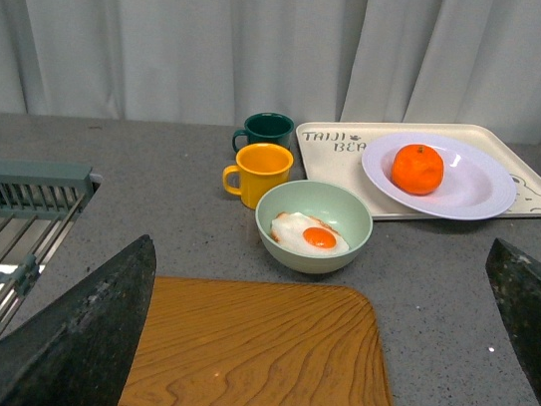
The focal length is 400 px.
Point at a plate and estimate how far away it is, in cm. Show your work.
Position in the image: (477, 189)
Edge pixels: (363, 150), (514, 201)
Span in the image = √((514 - 363)² + (201 - 150)²) = 159 px
Real span ≈ 22.5 cm
Depth = focal length · real span / span in the image = 400 · 22.5 / 159 = 56.6 cm
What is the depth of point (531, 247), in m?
0.52
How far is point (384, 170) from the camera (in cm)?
62.0
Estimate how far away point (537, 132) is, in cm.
74.8
